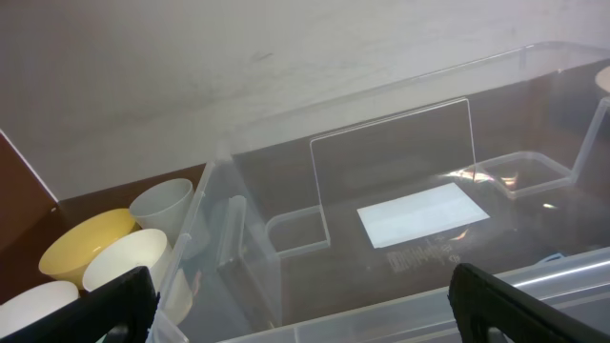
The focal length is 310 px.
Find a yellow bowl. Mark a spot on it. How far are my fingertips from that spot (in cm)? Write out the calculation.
Where the fingertips would meet: pixel (303, 281), depth ≈ 9.5 cm
Yellow bowl: pixel (67, 258), depth ≈ 40.2 cm
Forward = object depth − fingertip depth = 40.2 − 9.5 = 30.7 cm
Right of the fingertips ≈ -31.3 cm
Down from the fingertips ≈ 8.0 cm
Straight-line distance = √(forward² + right² + down²) = √(30.7² + (-31.3)² + 8.0²) = 44.6 cm
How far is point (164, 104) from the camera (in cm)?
58.3
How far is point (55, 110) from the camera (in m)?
0.577
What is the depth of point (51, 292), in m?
0.334
